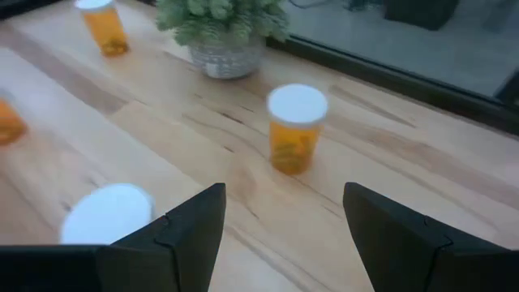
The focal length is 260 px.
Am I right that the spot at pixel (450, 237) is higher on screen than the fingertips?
No.
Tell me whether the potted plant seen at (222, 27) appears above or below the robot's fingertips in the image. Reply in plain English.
The potted plant seen at (222, 27) appears above the robot's fingertips in the image.
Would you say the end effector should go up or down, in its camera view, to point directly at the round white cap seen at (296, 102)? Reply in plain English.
Up, as the camera sees it.
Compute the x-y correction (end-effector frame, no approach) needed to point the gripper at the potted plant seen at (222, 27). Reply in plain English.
48 millimeters to the left and 75 millimeters up in the end effector's frame.
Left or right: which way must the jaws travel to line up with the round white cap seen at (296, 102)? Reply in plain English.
From what I can see, right.
